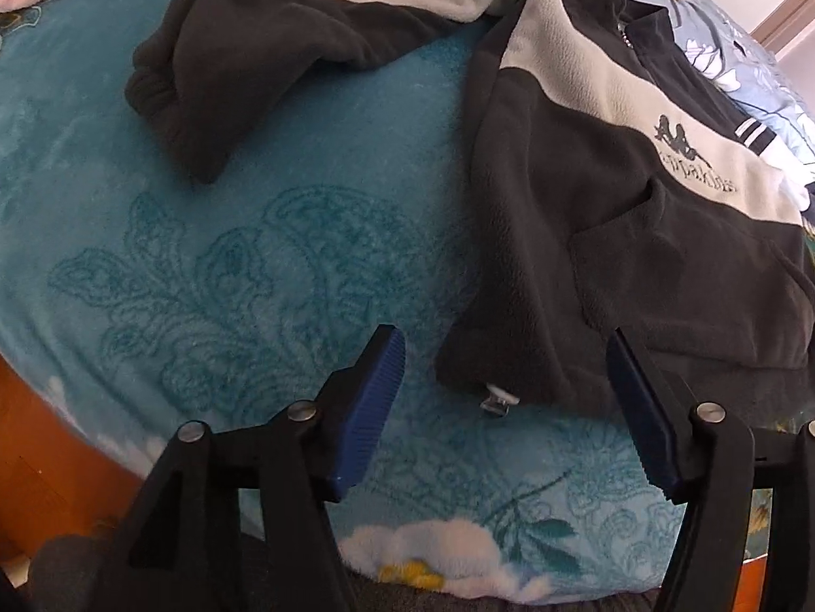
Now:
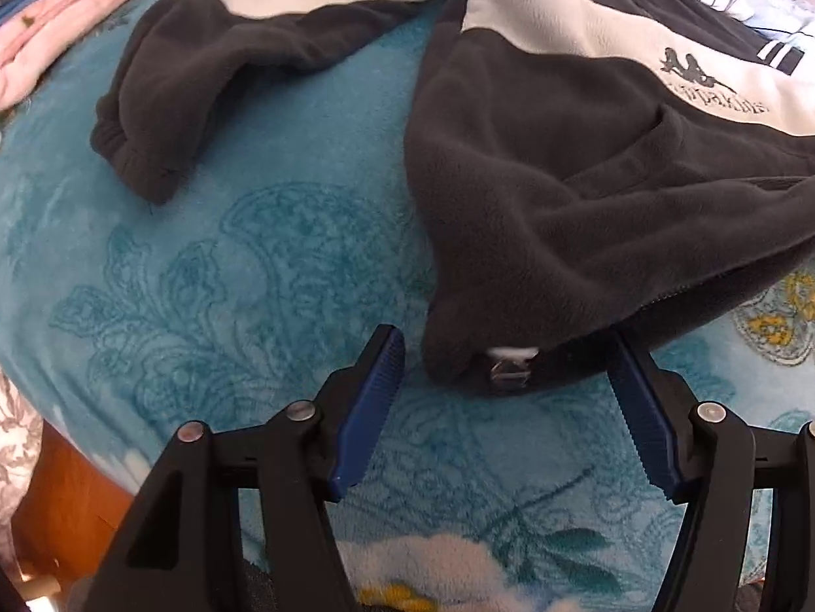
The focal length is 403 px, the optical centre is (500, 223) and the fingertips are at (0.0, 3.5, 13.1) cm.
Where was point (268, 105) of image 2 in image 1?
[314, 96]
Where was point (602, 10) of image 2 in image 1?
[619, 72]
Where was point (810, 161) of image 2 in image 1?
[763, 245]
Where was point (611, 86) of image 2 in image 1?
[619, 151]
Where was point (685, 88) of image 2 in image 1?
[671, 158]
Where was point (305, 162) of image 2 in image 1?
[350, 167]
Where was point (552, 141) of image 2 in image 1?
[569, 196]
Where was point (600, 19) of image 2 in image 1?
[618, 83]
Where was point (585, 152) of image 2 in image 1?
[592, 211]
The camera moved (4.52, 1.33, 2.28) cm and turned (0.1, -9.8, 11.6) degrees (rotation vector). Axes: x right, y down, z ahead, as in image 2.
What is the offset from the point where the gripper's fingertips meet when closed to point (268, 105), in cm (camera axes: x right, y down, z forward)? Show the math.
In image 1: (314, 96)
Lens distortion: too large to triangulate
Estimated depth ≈ 17.8 cm
Right of the camera ≈ -12.1 cm
Down from the camera ≈ -6.2 cm
From the fingertips = (right, down, depth) − fingertips = (-12.1, -6.2, 17.8) − (0.0, 3.5, 13.1) = (-12.1, -9.7, 4.7) cm
Between the fingers? no
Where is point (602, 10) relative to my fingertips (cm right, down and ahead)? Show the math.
In image 1: (619, 72)
Lens distortion: too large to triangulate
Estimated depth ≈ 26.7 cm
Right of the camera ≈ 7.7 cm
Down from the camera ≈ -16.1 cm
From the fingertips = (right, down, depth) − fingertips = (7.7, -16.1, 26.7) − (0.0, 3.5, 13.1) = (7.7, -19.6, 13.6) cm
Between the fingers? no
